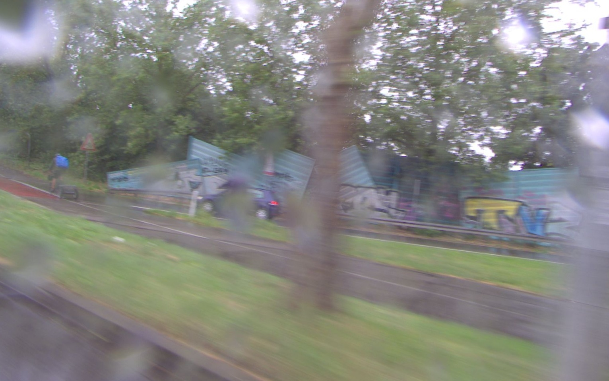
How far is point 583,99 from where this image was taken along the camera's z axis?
2979 millimetres

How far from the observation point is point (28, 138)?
31.5 meters

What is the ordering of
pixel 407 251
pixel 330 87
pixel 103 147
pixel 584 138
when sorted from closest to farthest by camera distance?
pixel 584 138 < pixel 330 87 < pixel 407 251 < pixel 103 147

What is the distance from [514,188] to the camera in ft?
70.0

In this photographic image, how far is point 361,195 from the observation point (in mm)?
22603

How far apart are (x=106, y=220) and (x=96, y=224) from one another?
1.84m

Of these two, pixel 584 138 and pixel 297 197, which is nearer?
pixel 584 138

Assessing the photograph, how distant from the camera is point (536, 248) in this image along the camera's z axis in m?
20.6

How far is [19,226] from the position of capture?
759 cm

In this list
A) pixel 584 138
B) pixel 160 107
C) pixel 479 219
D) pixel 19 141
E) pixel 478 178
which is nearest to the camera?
pixel 584 138

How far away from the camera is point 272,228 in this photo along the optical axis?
1403 cm

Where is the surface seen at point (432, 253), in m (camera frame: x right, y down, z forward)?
(4.26, 2.01, 12.72)

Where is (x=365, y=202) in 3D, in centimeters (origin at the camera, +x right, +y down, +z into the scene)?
(358, 68, 2257)

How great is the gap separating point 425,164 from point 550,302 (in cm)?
1391

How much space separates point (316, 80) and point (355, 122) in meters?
23.4

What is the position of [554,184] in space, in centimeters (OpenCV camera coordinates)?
(1400, -32, 2100)

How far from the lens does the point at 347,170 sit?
74.3 feet

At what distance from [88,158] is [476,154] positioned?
2286cm

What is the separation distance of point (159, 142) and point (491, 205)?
22.5m

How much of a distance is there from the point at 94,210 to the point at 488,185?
62.4 ft

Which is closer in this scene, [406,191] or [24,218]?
[24,218]

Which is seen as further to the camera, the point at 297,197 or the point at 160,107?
the point at 160,107

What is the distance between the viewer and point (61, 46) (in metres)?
10.4
